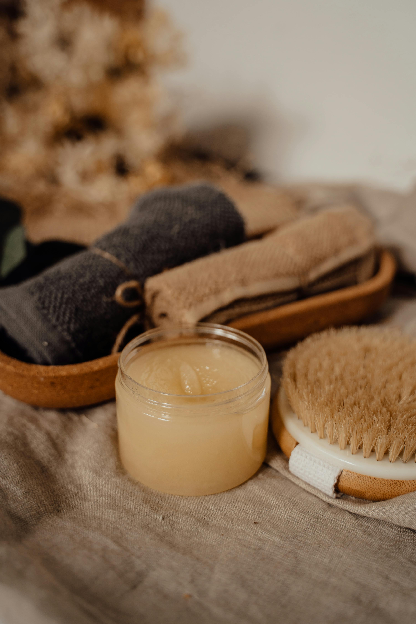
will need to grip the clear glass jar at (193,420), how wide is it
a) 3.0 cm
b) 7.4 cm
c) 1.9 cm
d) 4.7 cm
b
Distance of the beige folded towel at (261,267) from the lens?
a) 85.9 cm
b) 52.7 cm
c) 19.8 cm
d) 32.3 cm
d
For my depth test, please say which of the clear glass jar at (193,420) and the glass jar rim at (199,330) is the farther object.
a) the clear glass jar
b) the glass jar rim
b
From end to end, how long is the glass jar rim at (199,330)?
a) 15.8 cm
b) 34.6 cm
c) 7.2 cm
c
